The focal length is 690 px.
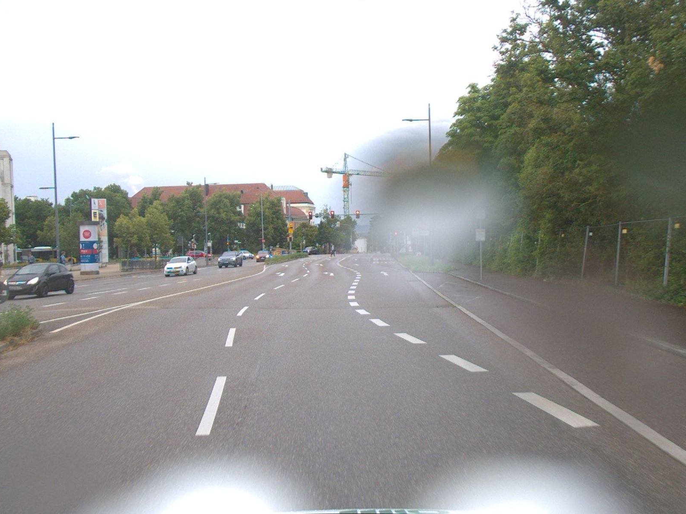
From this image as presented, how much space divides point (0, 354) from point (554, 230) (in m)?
23.5

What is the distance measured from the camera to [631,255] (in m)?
21.2

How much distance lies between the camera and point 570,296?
62.8 feet

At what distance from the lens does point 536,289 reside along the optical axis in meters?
22.5

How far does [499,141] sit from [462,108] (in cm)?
417

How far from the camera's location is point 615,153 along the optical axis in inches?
851

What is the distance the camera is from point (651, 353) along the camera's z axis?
9.87m

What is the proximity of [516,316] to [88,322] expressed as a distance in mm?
9635

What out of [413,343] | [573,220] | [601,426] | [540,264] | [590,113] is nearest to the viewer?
[601,426]

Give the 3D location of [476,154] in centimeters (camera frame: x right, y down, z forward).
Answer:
(875, -643, 4520)

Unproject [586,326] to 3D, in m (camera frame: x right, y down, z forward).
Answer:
(4.67, 1.27, 13.15)

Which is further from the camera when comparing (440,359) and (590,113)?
(590,113)

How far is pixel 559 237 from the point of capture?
2718 cm

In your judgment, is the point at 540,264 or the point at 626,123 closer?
the point at 626,123

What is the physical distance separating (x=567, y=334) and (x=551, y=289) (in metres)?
10.2

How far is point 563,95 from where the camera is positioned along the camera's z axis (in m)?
24.0

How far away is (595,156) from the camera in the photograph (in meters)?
21.2

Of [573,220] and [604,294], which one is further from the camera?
[573,220]

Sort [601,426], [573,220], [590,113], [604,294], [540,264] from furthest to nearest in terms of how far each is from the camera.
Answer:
[540,264] → [573,220] → [590,113] → [604,294] → [601,426]

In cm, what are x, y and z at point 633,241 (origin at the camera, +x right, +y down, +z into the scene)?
(978, -50, 2315)

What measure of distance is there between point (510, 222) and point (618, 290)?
1890cm

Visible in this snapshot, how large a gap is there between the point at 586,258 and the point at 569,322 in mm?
11456

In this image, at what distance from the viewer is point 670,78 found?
13.2 metres
